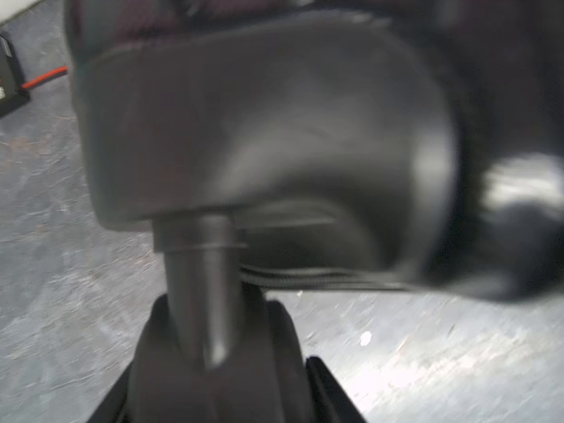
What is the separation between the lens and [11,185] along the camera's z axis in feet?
0.82

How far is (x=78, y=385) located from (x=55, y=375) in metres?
0.02

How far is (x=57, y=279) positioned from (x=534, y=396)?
381 mm

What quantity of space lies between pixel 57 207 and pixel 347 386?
0.28 m

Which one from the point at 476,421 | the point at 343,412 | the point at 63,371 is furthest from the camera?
the point at 476,421

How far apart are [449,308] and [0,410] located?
0.38 m

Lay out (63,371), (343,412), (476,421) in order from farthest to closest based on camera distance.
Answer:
(476,421) → (63,371) → (343,412)

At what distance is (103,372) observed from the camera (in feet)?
0.79

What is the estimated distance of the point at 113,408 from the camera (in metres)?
0.07

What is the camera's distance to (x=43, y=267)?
245 mm

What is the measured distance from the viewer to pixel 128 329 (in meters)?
0.25

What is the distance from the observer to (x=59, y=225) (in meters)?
0.25

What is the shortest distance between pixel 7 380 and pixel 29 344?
0.03 m

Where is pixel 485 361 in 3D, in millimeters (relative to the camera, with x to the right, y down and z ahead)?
(146, 103, 269)

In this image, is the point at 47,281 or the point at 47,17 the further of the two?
the point at 47,17

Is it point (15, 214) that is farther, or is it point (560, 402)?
point (560, 402)

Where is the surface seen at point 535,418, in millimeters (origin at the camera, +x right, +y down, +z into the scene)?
(176, 138, 268)

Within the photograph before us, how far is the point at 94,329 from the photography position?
244 mm

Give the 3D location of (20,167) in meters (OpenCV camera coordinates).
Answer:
(-0.243, -0.038, 0.251)

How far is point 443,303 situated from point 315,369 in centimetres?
21.3

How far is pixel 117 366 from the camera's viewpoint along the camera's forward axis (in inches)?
9.57

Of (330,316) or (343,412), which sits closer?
(343,412)

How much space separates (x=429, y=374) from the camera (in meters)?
0.26
